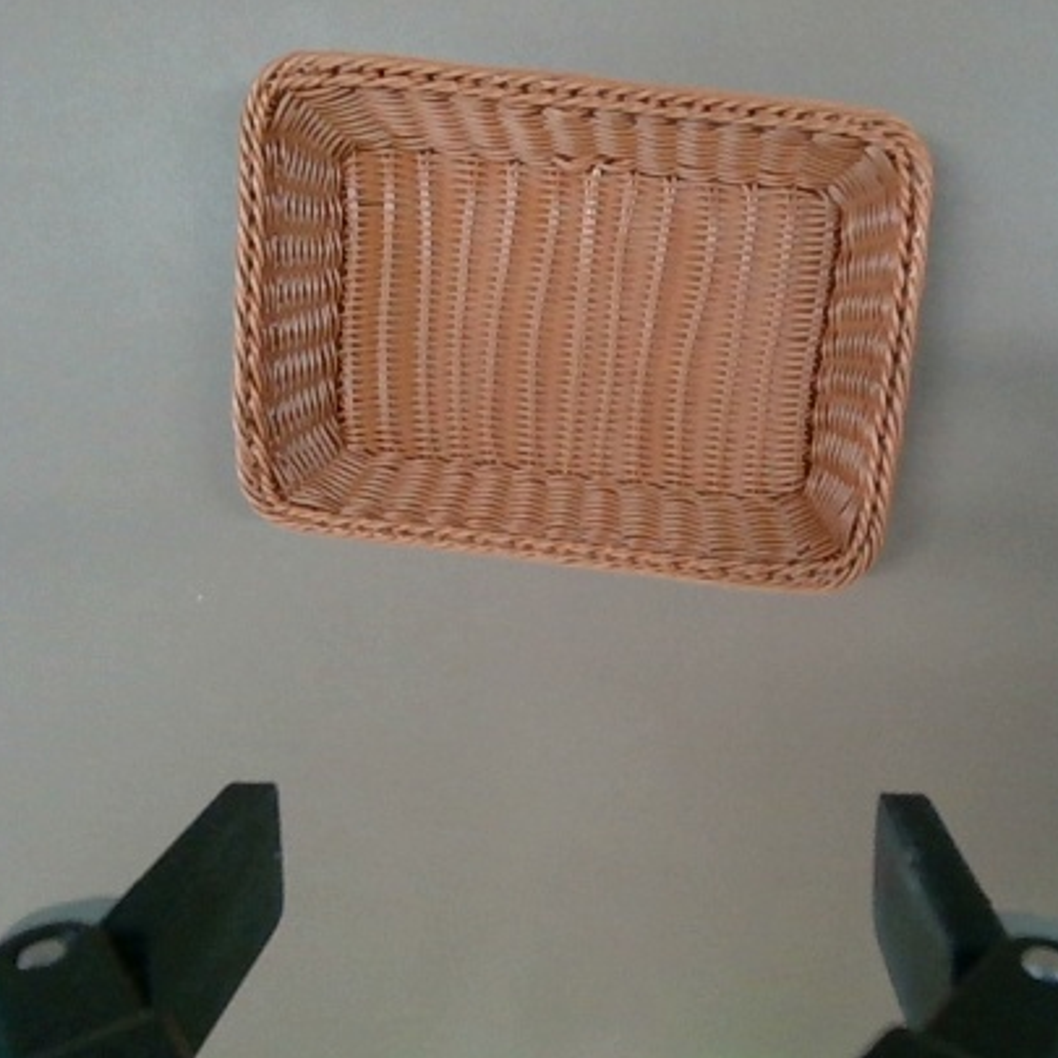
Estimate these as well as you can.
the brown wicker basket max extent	35 cm
